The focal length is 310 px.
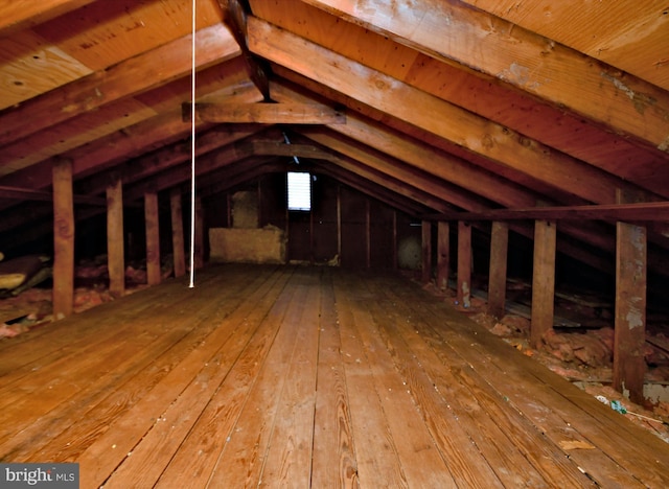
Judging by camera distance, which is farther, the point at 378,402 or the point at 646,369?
the point at 646,369

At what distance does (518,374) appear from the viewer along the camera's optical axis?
1.83 m

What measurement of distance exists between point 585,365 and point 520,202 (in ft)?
5.09

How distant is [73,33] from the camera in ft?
5.79

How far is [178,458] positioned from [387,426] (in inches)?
31.5

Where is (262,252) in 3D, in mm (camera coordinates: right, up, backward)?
(-1621, -178, -7117)

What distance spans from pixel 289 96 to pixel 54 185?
8.13ft

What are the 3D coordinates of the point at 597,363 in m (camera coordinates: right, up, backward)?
(2.36, -1.06, -2.82)

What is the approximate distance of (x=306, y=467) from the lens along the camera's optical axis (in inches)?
42.6

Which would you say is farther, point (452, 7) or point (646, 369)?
point (646, 369)

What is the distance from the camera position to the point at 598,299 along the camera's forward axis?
470 cm

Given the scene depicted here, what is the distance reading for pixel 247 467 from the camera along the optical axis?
3.54ft

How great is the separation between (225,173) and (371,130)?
3.59 meters

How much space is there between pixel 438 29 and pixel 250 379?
196 cm

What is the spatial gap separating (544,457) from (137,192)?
547 cm

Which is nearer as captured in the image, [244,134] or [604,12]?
[604,12]

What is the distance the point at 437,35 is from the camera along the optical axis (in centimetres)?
142

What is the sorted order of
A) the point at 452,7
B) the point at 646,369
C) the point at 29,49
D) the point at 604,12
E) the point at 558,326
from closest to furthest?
the point at 604,12, the point at 452,7, the point at 29,49, the point at 646,369, the point at 558,326

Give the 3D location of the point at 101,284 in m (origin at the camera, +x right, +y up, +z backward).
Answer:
(-3.51, -0.61, -4.74)

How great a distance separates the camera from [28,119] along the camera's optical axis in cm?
225

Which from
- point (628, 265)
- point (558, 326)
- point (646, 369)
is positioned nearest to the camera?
point (628, 265)

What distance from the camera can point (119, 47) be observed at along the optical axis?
2.04 m

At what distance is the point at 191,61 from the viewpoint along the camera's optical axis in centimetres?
221
